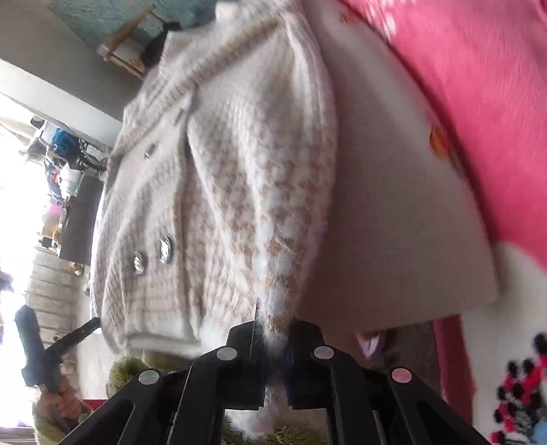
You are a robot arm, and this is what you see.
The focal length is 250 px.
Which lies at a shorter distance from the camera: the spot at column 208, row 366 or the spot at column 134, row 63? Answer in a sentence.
Of the spot at column 208, row 366 and the spot at column 134, row 63, the lower depth value goes to the spot at column 208, row 366.
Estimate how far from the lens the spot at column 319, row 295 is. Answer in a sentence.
The camera is separated from the spot at column 319, row 295 by 143 mm.
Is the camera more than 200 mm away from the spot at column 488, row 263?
Nope
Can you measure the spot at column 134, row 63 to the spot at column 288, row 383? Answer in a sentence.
The distance of the spot at column 134, row 63 from the spot at column 288, row 383 is about 1916 mm.
